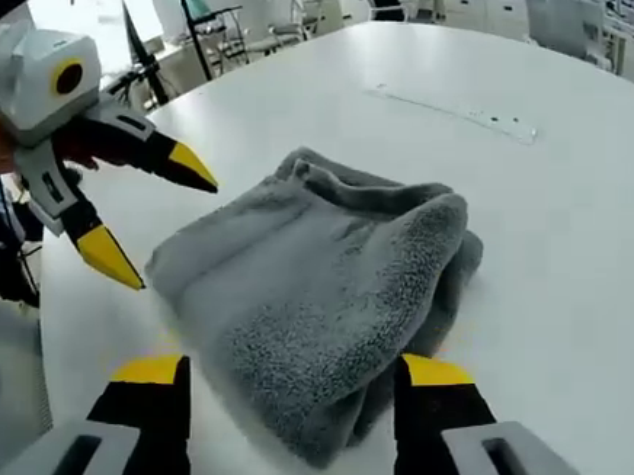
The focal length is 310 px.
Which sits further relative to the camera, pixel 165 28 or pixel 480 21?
pixel 165 28

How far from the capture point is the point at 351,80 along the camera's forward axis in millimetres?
501

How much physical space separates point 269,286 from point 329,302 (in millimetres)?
40

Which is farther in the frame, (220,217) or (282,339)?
(220,217)

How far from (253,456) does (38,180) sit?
223 mm

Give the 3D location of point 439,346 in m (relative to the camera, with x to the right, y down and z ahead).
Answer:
(0.079, 0.069, 0.175)

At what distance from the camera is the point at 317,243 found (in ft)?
0.654

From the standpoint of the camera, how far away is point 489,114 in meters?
0.350

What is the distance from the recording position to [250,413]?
0.168m

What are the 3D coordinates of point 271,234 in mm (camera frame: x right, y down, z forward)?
(-33, -2, 219)

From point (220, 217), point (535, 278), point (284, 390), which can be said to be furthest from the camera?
point (220, 217)

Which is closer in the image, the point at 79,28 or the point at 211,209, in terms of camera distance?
the point at 211,209

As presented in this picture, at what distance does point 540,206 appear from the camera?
230mm

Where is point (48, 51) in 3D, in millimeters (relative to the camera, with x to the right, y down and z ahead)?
(-158, -112, 104)

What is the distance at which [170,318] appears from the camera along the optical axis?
0.225 metres

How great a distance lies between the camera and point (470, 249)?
18.7 cm

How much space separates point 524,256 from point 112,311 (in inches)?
14.32

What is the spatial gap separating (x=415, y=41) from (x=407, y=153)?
558 millimetres

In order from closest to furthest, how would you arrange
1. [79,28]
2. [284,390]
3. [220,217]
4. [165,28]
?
[284,390] < [220,217] < [79,28] < [165,28]

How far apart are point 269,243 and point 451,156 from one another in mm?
220

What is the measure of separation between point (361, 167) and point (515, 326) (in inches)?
8.46

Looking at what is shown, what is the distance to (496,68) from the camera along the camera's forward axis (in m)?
0.466

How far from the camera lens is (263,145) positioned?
0.385 m
